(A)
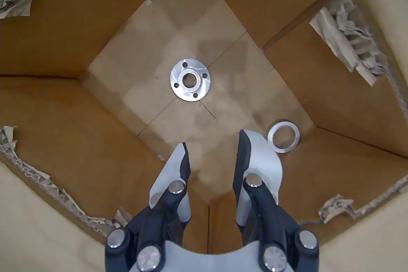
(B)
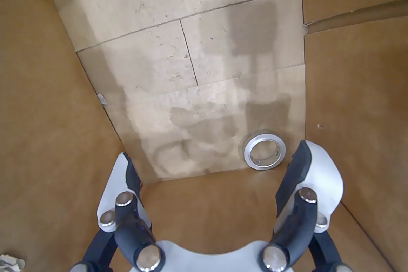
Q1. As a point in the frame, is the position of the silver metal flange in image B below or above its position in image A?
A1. Below

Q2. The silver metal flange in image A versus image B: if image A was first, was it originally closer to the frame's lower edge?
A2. No

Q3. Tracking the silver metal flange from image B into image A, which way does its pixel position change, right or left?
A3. Left

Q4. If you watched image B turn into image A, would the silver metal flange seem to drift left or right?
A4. Left

